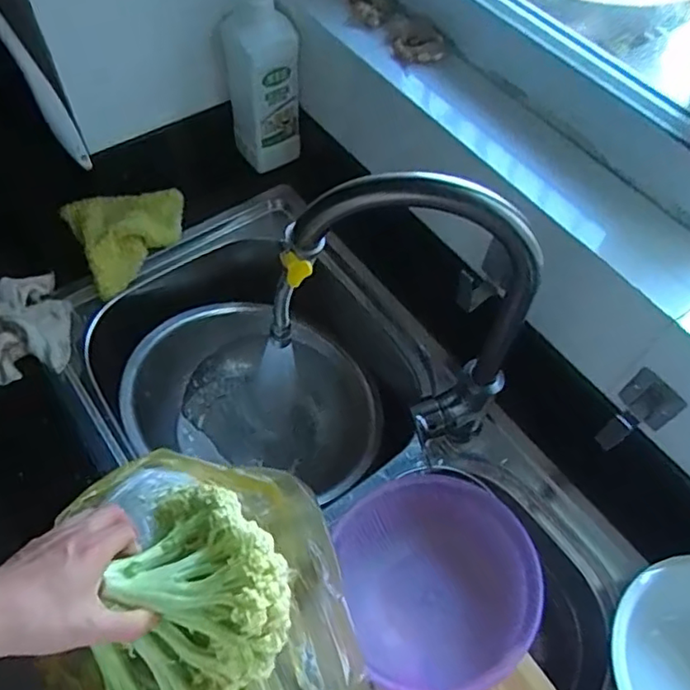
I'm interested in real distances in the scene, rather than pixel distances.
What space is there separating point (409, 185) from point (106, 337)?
62.5 cm

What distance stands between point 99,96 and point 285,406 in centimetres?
47.2

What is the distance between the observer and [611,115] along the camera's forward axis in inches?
23.44

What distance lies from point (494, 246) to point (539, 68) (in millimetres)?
189

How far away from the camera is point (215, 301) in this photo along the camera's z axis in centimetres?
88.3

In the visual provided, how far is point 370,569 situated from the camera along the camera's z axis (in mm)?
665

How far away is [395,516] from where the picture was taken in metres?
0.677

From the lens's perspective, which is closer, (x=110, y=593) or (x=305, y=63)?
(x=110, y=593)

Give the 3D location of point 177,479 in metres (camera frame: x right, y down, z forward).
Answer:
(-0.149, 0.120, 0.534)

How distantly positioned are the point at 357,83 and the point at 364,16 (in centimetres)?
10.0

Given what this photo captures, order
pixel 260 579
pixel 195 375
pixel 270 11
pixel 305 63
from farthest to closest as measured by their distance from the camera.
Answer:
pixel 195 375 → pixel 305 63 → pixel 270 11 → pixel 260 579

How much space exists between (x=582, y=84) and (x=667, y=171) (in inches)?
4.96

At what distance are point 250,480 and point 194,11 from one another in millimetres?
557

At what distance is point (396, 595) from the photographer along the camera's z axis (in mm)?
647

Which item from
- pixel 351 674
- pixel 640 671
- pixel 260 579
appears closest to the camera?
pixel 260 579

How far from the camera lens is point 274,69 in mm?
750

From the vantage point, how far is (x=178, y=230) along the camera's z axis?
0.805 meters

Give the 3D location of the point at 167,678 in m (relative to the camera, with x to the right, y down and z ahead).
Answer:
(-0.130, 0.243, 0.435)

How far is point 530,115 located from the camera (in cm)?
65.1

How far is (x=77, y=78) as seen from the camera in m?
0.718

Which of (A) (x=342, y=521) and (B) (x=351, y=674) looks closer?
(B) (x=351, y=674)

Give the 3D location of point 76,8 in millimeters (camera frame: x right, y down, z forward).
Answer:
(-293, -367, 652)

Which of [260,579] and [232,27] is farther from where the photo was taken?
[232,27]
